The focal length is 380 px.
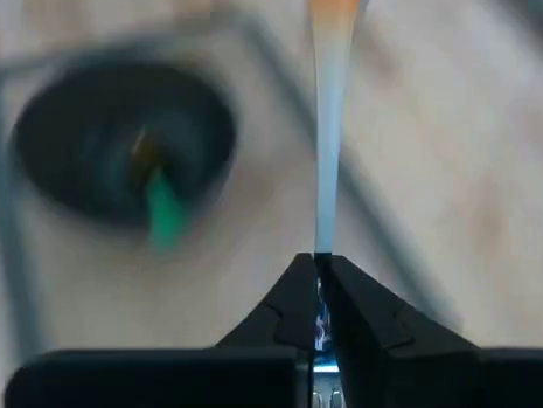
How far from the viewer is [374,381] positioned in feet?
0.209

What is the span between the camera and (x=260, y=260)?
302 mm

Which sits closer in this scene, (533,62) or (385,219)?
(385,219)

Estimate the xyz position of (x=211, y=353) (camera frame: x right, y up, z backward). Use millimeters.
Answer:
(-6, -14, -36)

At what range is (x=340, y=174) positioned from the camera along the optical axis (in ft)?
1.132

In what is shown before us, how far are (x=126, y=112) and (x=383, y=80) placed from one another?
0.268 m

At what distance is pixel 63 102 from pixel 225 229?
6.02 inches

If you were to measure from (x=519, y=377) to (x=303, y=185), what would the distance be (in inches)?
12.04

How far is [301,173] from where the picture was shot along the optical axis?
1.129 feet

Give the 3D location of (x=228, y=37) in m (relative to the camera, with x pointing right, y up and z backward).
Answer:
(-0.048, 0.188, -0.430)

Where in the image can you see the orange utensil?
(331, 99)

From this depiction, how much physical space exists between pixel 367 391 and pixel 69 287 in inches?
10.92

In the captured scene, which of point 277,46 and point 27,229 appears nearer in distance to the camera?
point 27,229

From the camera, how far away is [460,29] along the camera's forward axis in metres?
0.457

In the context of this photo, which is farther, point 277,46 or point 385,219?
point 277,46

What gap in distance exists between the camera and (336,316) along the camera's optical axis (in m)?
0.087

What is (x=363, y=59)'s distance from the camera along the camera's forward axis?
424 mm

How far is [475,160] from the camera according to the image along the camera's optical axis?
0.360m
